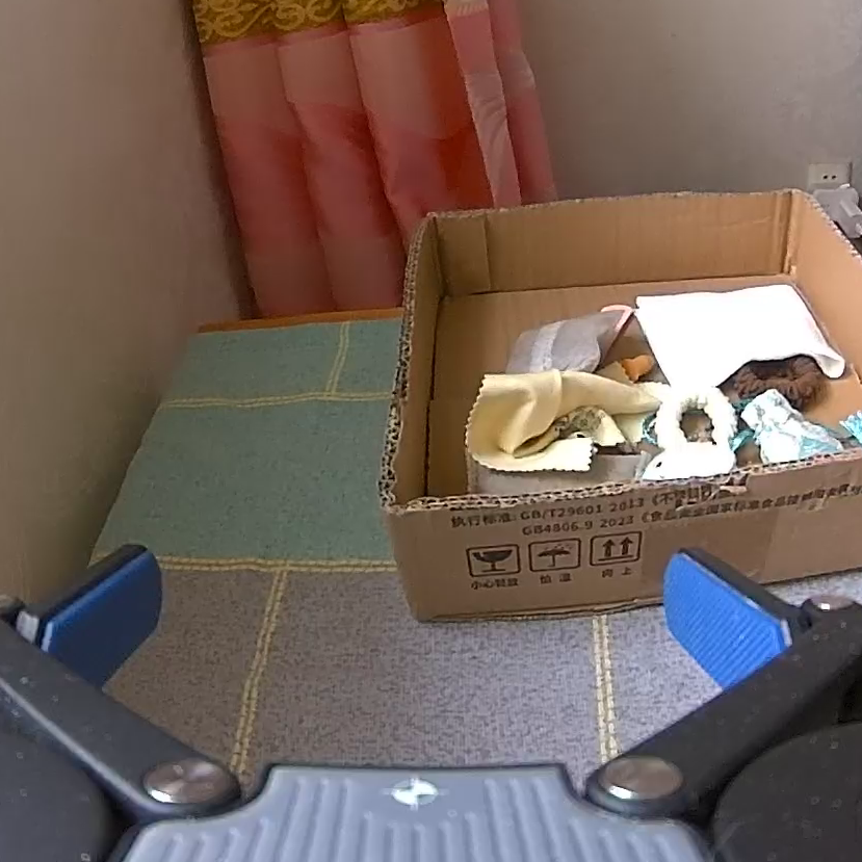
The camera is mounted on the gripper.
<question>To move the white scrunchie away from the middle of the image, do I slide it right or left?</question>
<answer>right</answer>
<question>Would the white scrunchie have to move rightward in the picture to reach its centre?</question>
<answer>no</answer>
